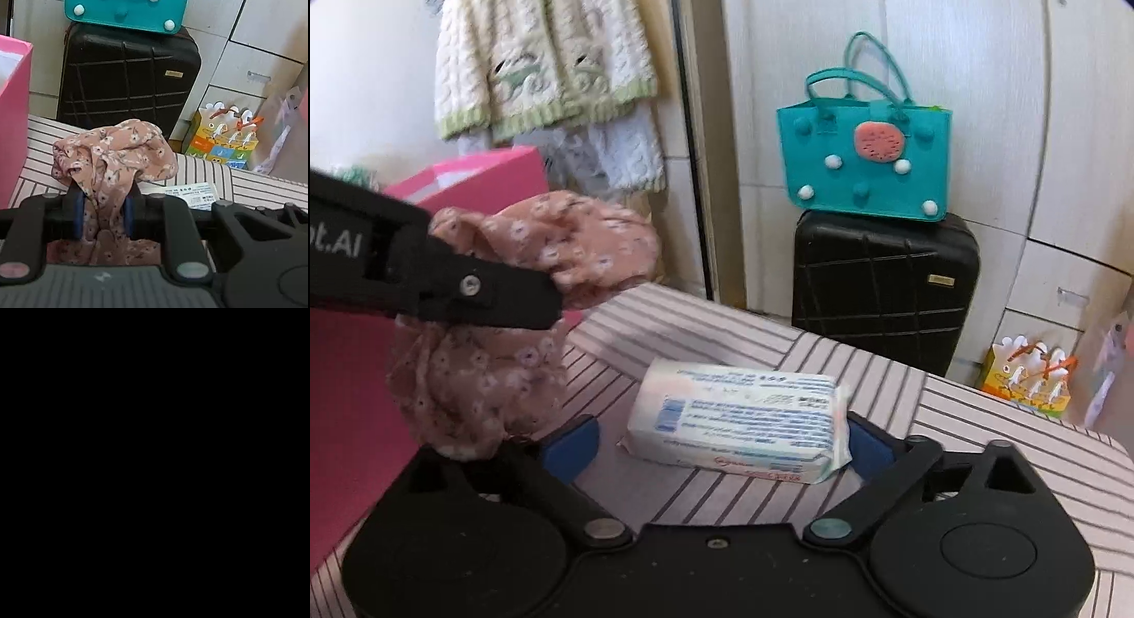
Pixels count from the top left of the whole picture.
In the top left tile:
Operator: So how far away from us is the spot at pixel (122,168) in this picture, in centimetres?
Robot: approximately 13.6 cm
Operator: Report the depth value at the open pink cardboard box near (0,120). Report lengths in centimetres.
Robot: approximately 14.1 cm
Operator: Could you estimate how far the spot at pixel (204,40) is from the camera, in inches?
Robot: approximately 36.6 in
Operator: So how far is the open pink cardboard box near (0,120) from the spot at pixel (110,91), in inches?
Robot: approximately 25.6 in
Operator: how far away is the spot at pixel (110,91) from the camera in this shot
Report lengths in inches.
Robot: approximately 30.5 in
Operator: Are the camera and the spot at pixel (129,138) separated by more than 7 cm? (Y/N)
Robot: Y
